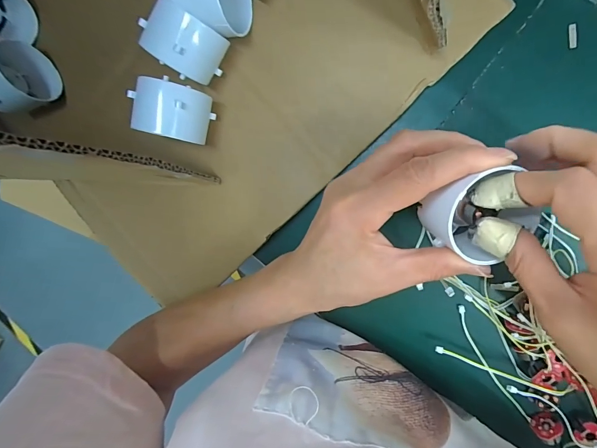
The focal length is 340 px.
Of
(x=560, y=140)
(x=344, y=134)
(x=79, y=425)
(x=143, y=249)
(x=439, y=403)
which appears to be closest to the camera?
(x=560, y=140)

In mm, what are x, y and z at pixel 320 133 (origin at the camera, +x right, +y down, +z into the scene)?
(18, -68, 253)

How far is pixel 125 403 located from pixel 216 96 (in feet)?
0.694

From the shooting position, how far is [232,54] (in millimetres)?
259

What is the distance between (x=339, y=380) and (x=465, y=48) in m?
0.234

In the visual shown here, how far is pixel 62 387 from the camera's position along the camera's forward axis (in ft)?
0.636

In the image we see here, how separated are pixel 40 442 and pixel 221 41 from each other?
0.246 meters

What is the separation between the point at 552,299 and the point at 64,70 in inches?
15.27

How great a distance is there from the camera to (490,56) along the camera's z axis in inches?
8.62

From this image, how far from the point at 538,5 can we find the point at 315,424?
0.290 metres

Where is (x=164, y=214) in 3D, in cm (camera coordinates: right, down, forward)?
(-10.6, -0.8, 29.0)

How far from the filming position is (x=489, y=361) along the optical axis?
0.819ft

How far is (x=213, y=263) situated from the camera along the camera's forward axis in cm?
29.8

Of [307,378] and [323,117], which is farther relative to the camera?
[323,117]

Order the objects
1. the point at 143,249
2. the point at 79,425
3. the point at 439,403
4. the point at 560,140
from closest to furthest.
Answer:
the point at 560,140, the point at 79,425, the point at 439,403, the point at 143,249

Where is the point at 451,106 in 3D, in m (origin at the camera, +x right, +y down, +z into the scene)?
(0.110, -0.084, 0.230)

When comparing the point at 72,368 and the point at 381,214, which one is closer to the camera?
the point at 381,214

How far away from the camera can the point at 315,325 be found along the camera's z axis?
0.871ft

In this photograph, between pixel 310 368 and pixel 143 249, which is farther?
pixel 143 249

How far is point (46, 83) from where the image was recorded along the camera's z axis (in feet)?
1.028

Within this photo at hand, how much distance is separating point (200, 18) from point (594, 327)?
10.36 inches

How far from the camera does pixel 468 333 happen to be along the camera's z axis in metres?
0.250

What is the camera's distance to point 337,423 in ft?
0.595
